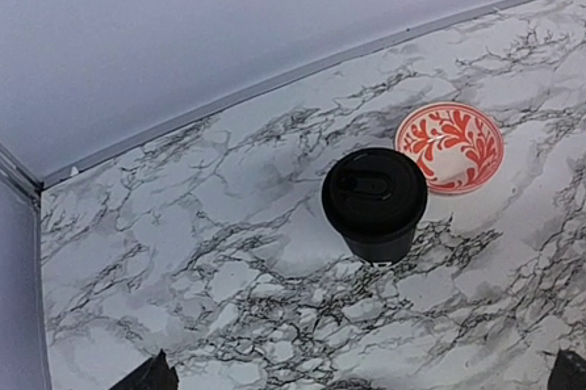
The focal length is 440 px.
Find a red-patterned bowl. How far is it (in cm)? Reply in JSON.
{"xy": [456, 143], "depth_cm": 50.1}
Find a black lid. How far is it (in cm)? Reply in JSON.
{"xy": [373, 187], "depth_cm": 36.4}
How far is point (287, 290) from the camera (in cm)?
44.1
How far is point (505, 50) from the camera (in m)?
0.61
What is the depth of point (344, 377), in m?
0.39
